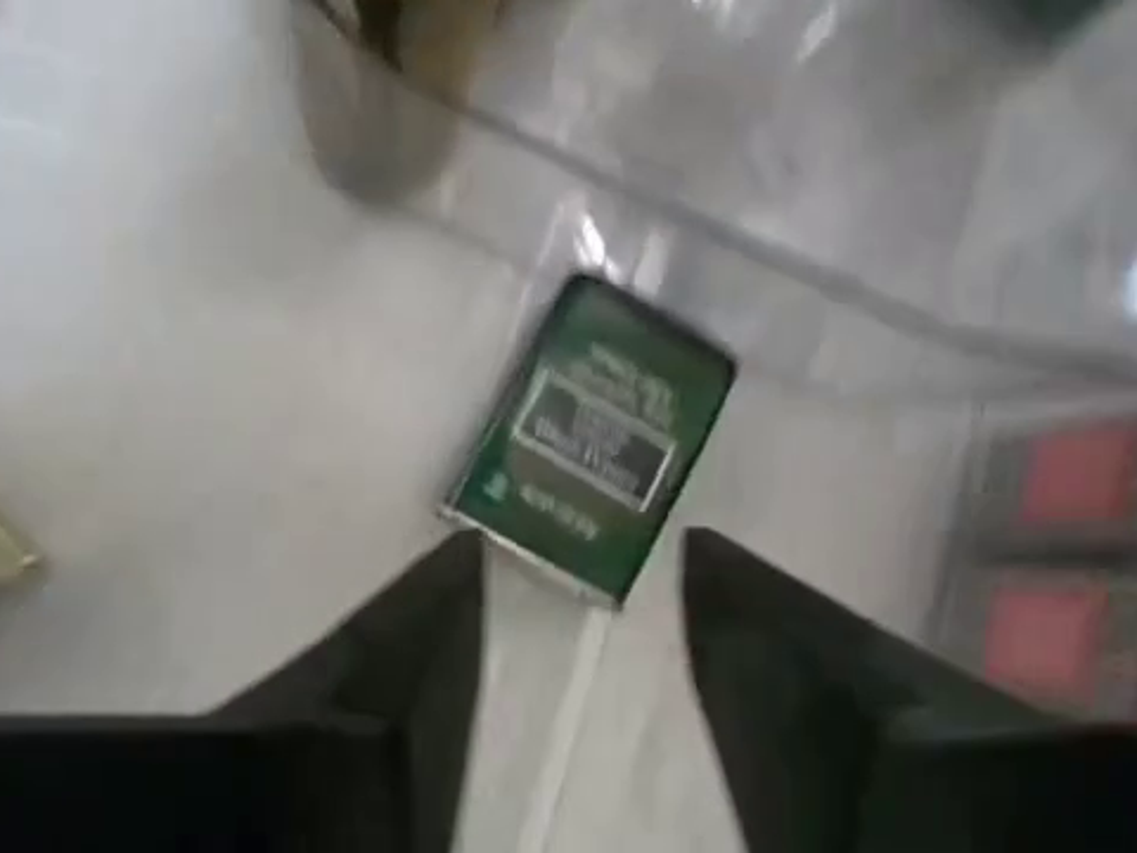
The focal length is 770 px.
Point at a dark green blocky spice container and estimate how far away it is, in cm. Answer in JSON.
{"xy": [602, 418], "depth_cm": 21.7}
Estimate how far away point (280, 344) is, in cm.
23.3
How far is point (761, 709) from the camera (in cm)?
7.9
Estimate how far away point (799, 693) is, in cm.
7.1
